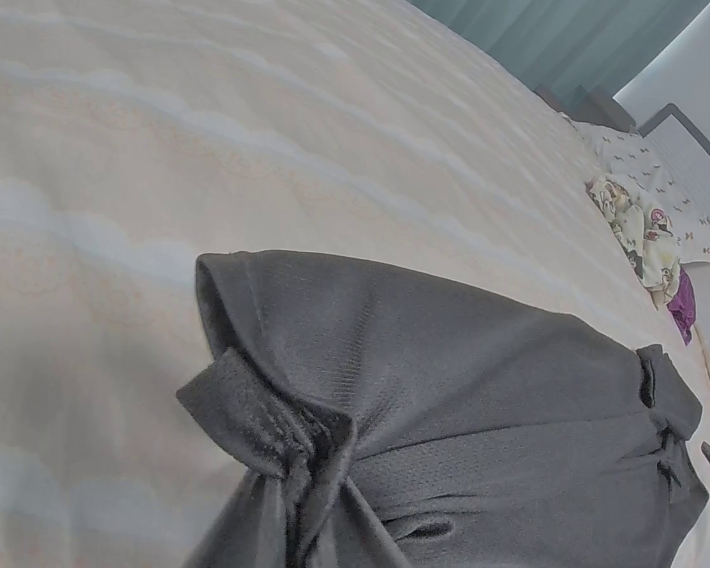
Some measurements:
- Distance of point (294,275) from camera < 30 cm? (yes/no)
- Yes.
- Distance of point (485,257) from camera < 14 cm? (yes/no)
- No.
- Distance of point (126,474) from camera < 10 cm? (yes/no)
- Yes.
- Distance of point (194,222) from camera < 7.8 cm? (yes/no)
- No.
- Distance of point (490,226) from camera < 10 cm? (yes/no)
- No.
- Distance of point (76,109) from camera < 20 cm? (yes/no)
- Yes.
